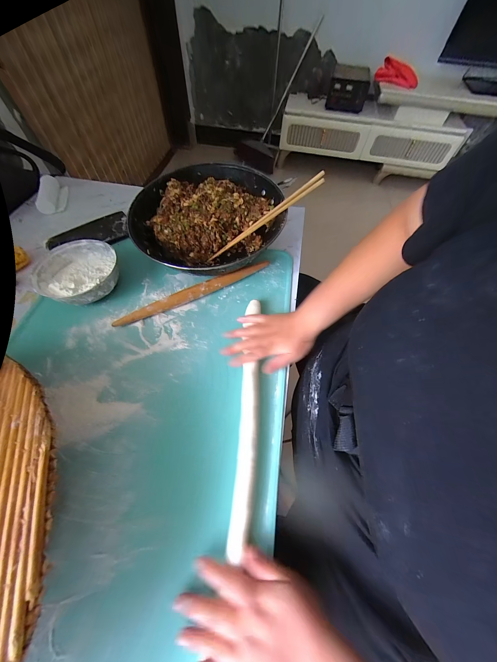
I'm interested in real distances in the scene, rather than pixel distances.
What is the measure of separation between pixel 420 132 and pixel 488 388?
208.8 cm

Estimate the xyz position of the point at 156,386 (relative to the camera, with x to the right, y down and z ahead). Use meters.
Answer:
(-0.150, 0.091, 0.373)

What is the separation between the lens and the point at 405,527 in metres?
0.144

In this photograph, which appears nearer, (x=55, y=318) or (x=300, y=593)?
(x=300, y=593)

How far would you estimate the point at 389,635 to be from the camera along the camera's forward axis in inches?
9.95

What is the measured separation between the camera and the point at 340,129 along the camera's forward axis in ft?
4.952

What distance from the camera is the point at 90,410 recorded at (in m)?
0.352

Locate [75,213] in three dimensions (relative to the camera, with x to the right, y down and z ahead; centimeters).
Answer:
(-44.8, -30.6, 59.4)

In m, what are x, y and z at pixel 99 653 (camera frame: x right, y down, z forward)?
(-0.156, 0.337, 0.238)

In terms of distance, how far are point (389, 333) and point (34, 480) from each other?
13.36 inches

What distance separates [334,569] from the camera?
29.3cm

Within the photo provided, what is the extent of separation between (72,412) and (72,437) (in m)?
0.036

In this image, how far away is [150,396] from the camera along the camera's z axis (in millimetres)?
366

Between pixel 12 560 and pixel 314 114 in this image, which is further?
pixel 314 114

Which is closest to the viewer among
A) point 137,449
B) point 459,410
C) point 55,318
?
point 459,410

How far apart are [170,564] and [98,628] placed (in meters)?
0.086

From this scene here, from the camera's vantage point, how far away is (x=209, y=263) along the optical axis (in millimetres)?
512

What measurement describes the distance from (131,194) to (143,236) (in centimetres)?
25.7

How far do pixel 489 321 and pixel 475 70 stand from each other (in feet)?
7.602

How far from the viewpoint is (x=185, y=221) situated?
472mm

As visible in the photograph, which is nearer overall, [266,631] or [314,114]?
[266,631]

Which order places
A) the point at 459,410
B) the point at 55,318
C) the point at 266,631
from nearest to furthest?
the point at 459,410 < the point at 266,631 < the point at 55,318

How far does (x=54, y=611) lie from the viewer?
0.251 m
